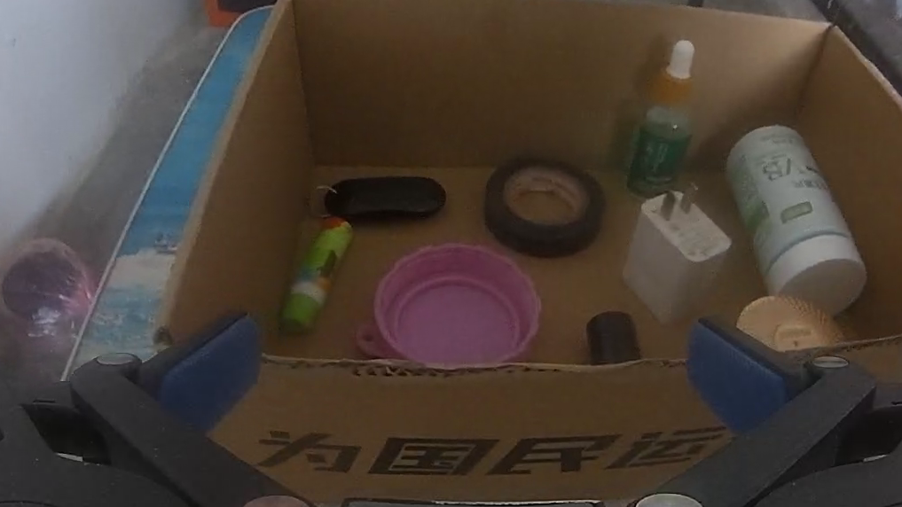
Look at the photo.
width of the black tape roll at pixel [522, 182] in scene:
6 cm.
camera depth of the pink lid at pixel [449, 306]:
30 cm.
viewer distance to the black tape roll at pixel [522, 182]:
36 cm.
